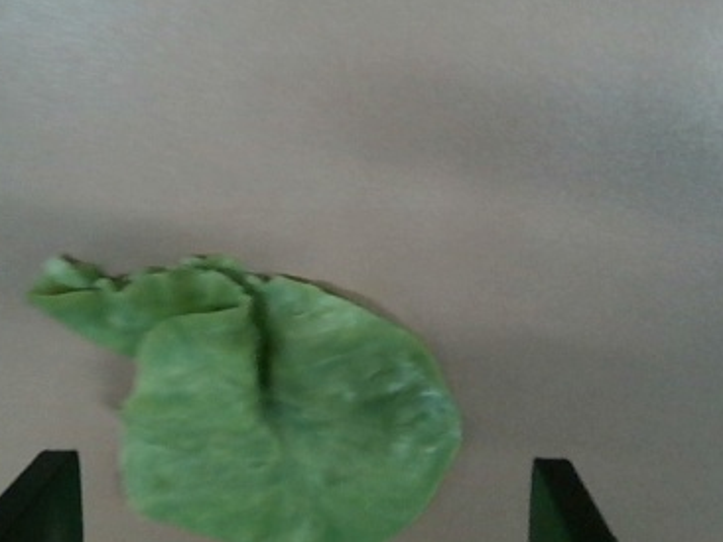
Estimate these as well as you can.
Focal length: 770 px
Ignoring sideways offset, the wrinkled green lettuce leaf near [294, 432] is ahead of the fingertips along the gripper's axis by 8.9 centimetres.
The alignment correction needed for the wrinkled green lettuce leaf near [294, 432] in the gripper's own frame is 1.0 centimetres left and 2.2 centimetres down.
